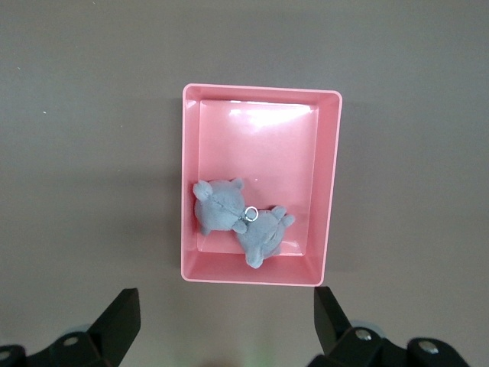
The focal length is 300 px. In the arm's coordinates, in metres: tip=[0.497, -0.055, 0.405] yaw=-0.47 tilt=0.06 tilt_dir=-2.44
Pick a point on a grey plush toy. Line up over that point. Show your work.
Grey plush toy: at (260, 242)
Going straight down, the gripper lands at: (243, 180)
Error right in the image ≈ 0.031 m
Error up in the image ≈ -0.100 m
Image right, in the arm's axes = (cos(yaw), sin(yaw)) = (cos(-0.47), sin(-0.47)) = (0.892, -0.453)
Image up, in the arm's axes = (-sin(yaw), cos(yaw)) = (0.453, 0.892)
Move = error right × image right + error up × image up = 0.031 × (0.892, -0.453) + (-0.100) × (0.453, 0.892) = (-0.018, -0.103) m
Target = tip + move = (0.497, -0.055) + (-0.018, -0.103) = (0.479, -0.158) m
Distance to move = √((-0.018)² + (-0.103)²) = 0.105 m
Lined up before the move (within 0.02 m)? 0.105 ≥ 0.02, so no
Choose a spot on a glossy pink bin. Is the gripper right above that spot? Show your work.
Glossy pink bin: at (269, 137)
Going straight down, the gripper lands at: (243, 180)
Error right in the image ≈ 0.050 m
Error up in the image ≈ 0.079 m
Image right, in the arm's axes = (cos(yaw), sin(yaw)) = (cos(-0.47), sin(-0.47)) = (0.892, -0.453)
Image up, in the arm's axes = (-sin(yaw), cos(yaw)) = (0.453, 0.892)
Move = error right × image right + error up × image up = 0.050 × (0.892, -0.453) + 0.079 × (0.453, 0.892) = (0.080, 0.048) m
Target = tip + move = (0.497, -0.055) + (0.080, 0.048) = (0.577, -0.007) m
Distance to move = √(0.080² + 0.048²) = 0.093 m
Lined up (within 0.02 m)? 0.093 ≥ 0.02, so no
